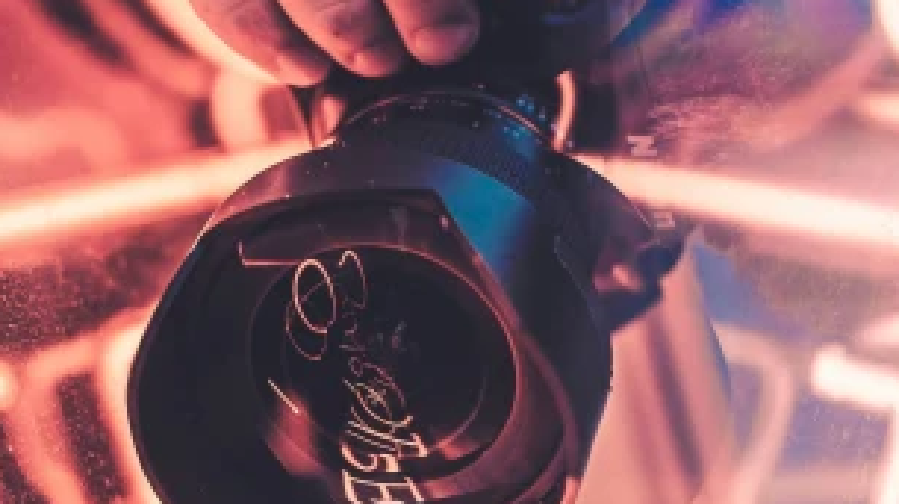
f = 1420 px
[request] Has the lens front element got more than 39 cm of space between it and the camera?
[reply] no
[request] Report the depth value at pixel [184, 411].
[reply] 25.5 cm
[request] Would pixel [57, 467] be farther from the viewpoint than pixel [434, 78]?
[reply] yes
[request] please estimate depth for pixel [888, 42]
[reply] 30.9 cm
